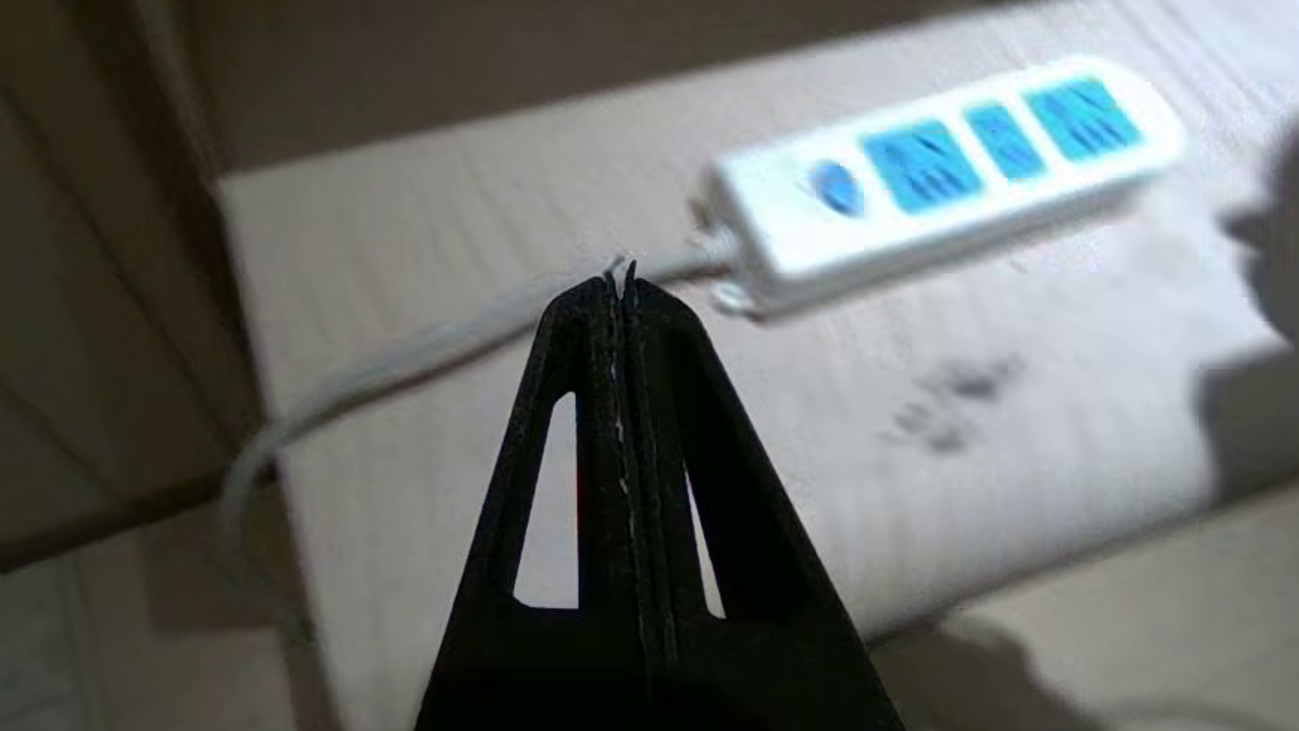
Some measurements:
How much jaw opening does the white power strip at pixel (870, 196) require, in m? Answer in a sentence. From the image, the width of the white power strip at pixel (870, 196) is estimated at 0.057 metres.
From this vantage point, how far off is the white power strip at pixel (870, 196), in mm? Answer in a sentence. Measured from the camera, the white power strip at pixel (870, 196) is 332 millimetres away.
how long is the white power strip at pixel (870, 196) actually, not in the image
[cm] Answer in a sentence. Tip to tip, the white power strip at pixel (870, 196) measures about 16.7 centimetres.
